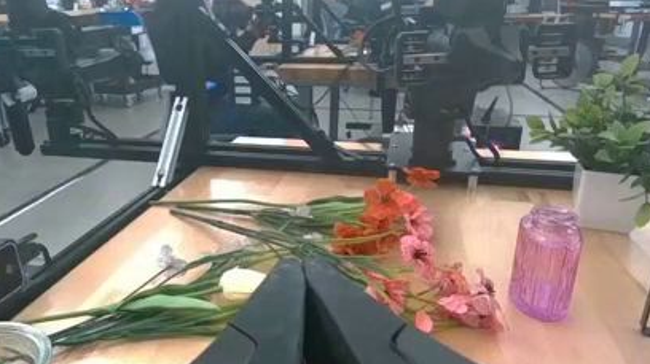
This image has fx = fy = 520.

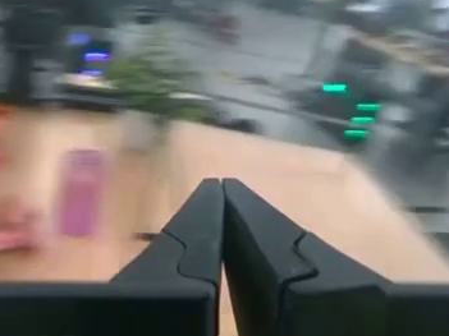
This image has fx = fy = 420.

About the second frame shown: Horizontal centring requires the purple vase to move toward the right.
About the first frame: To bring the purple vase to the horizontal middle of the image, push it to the left.
